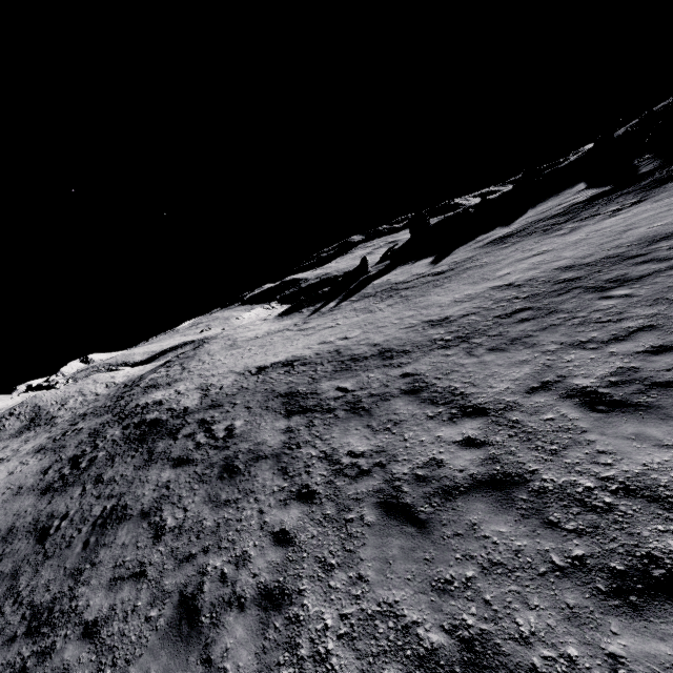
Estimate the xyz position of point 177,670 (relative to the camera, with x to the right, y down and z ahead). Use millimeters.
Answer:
(-2399, 5027, 5066)

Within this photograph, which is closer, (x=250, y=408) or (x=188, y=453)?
(x=188, y=453)

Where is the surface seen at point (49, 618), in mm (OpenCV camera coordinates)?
(-6161, 6070, 7234)

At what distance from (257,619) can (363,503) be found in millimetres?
2445

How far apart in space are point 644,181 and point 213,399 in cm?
2801

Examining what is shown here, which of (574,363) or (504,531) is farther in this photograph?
(574,363)

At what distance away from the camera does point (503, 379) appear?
8133mm

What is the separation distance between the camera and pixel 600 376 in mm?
6676

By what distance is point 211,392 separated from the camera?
17609 millimetres

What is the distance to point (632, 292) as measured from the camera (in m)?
9.09

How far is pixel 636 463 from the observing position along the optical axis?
15.5 feet

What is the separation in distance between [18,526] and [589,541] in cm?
1657

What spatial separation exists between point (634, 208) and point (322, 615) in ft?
73.6

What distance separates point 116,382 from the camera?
4022 centimetres

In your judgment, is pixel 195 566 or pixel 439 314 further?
pixel 439 314

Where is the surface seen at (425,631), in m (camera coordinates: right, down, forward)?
(1.08, 3.59, 4.10)

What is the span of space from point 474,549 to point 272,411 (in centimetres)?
876

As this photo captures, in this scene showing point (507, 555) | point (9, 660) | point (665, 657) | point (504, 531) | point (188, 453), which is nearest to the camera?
point (665, 657)

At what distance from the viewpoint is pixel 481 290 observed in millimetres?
16109

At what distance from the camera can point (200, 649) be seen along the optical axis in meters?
5.20

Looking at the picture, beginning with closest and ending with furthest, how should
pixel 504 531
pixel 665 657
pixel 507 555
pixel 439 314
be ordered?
pixel 665 657
pixel 507 555
pixel 504 531
pixel 439 314

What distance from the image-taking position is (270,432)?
1084 centimetres

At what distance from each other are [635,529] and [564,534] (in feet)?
2.47
